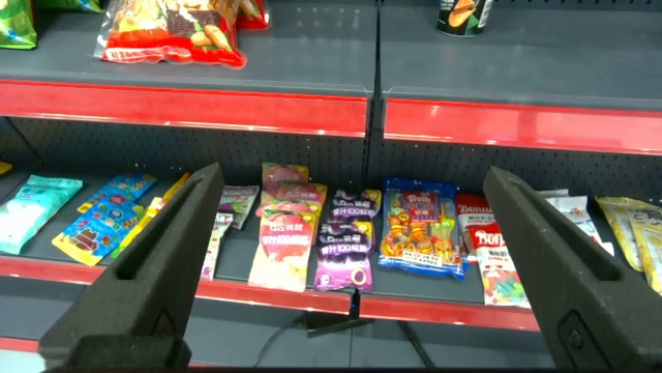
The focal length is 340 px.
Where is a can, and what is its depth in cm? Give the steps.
Location: (453, 25)
Endpoints: (438, 18), (487, 18)
Size in pixels = 487 - 438 = 49 px
True size ~ 6.1 cm
Distance = focal length * true size / size in pixels = 340 * 6.1 / 49 = 42.3 cm
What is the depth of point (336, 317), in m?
0.921
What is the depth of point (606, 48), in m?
0.432
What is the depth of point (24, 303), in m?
1.057
